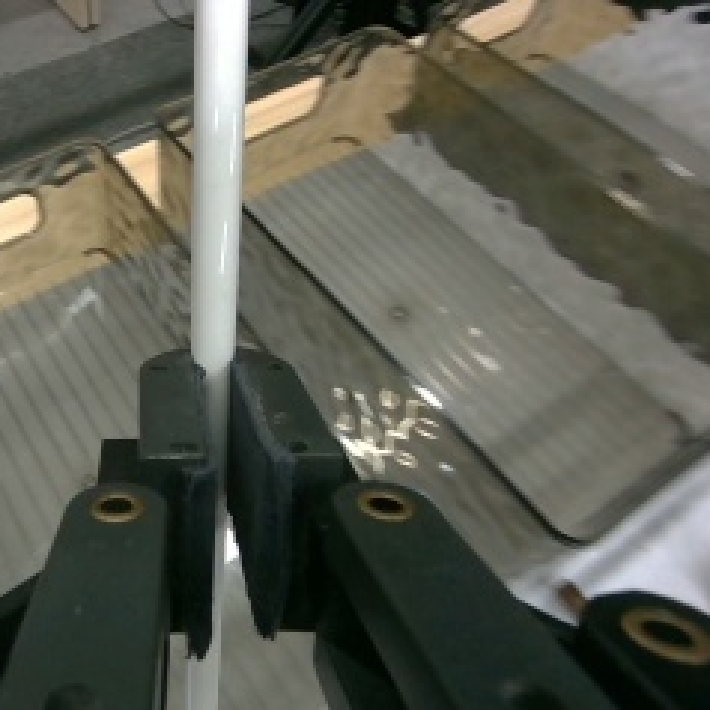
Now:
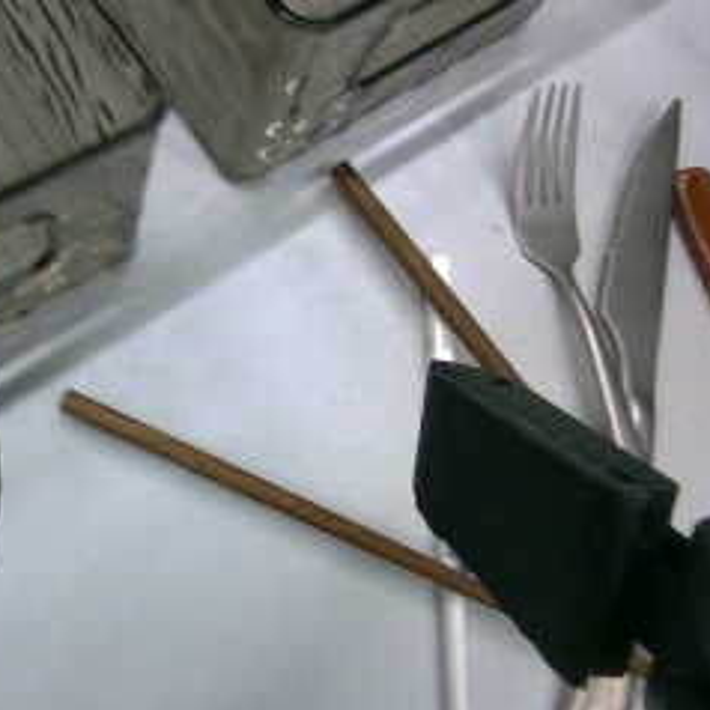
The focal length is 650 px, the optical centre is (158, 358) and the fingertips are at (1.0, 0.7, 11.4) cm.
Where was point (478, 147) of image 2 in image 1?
[675, 555]
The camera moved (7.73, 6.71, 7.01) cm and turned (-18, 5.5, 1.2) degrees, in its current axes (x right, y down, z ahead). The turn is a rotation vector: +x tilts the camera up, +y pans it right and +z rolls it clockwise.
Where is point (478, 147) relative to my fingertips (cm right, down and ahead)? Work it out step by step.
Same point in image 1: (675, 555)
Lens distortion: small
With the camera's turn undone = (675, 555) rotated by (18, -5.5, -1.2) degrees = (564, 330)
Shift in y = 330 − 147 = 183 px
Pixels from centre = 330 − 358 = -28 px
Depth = (focal length × move down − pixels from centre × move ahead) ÷ shift = (650 × 6.71 − (-28) × 7.01) ÷ 183 = (4361.5 − (-196.28)) ÷ 183 = 4557.78 ÷ 183 = 24.9 cm
Right of the camera ≈ 12.4 cm
Down from the camera ≈ -8.2 cm
From the fingertips = (right, down, depth) − fingertips = (12.4, -8.2, 24.9) − (1.0, 0.7, 11.4) = (11.4, -8.9, 13.5) cm
Would closing now pinch that exact spot? no
